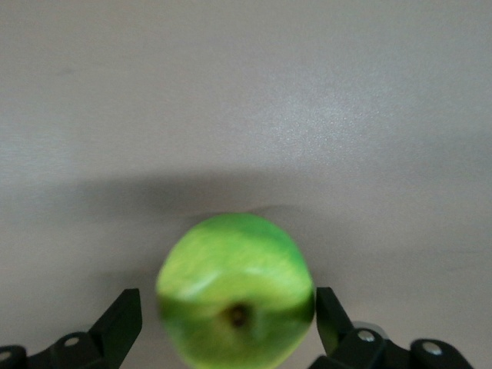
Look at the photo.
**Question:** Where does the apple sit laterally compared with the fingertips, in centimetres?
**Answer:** right by 0.5 cm

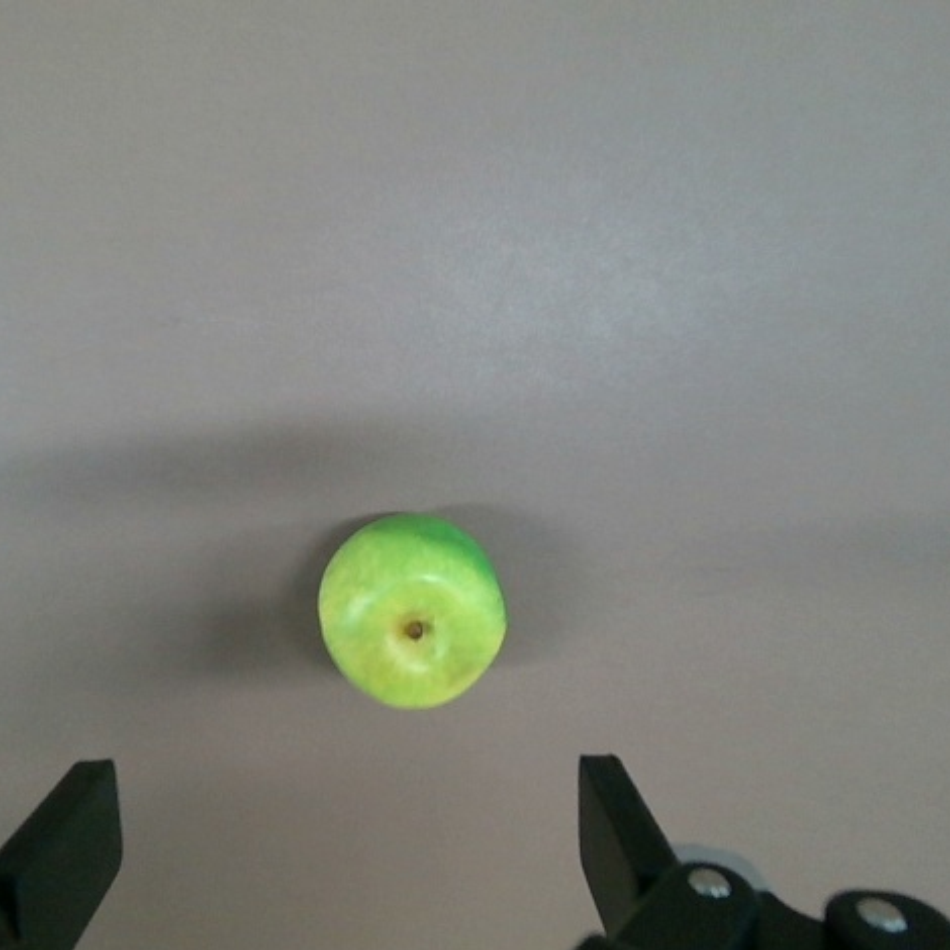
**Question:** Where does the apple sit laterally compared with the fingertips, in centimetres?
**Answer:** right by 1.6 cm

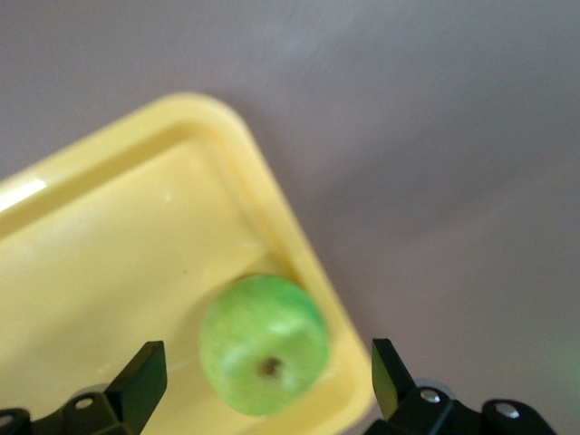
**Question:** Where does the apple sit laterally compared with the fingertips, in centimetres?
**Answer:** left by 0.4 cm

